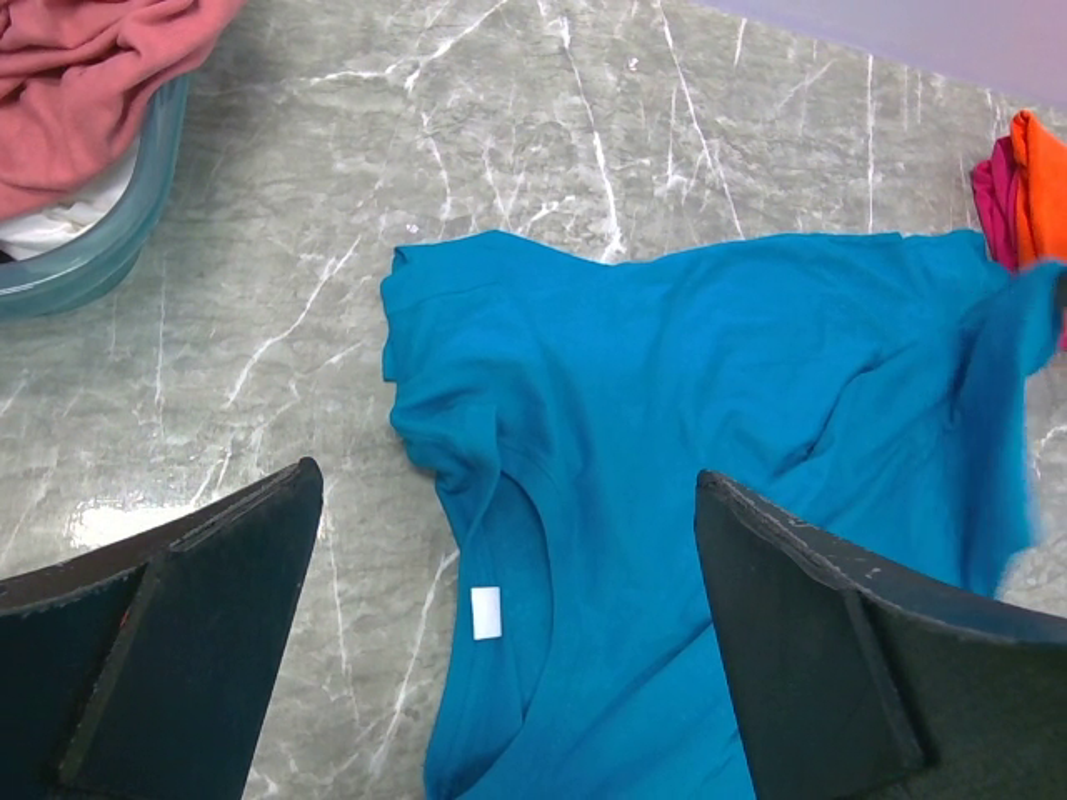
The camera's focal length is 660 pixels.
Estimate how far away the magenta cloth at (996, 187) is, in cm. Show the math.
Actual size ≈ 11.5 cm
Opposite edges: (996, 142), (996, 260)
Size in pixels = 260 - 142 = 118 px
Distance = focal length · actual size / size in pixels = 660 · 11.5 / 118 = 64.3 cm
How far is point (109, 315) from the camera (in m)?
0.343
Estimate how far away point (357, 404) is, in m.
0.372
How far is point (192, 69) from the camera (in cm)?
30.8
